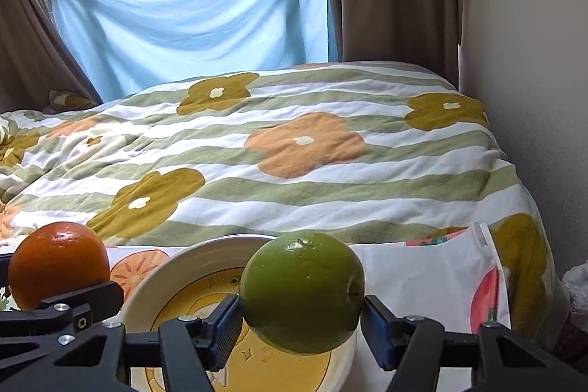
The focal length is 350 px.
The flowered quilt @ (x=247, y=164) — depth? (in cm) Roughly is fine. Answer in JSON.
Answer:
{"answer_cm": 79}
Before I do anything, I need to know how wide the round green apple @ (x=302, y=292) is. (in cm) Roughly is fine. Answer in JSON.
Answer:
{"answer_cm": 5}
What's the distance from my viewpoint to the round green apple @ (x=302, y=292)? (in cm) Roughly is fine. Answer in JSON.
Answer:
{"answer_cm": 12}
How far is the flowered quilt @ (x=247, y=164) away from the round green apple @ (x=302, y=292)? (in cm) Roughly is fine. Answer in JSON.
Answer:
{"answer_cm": 70}
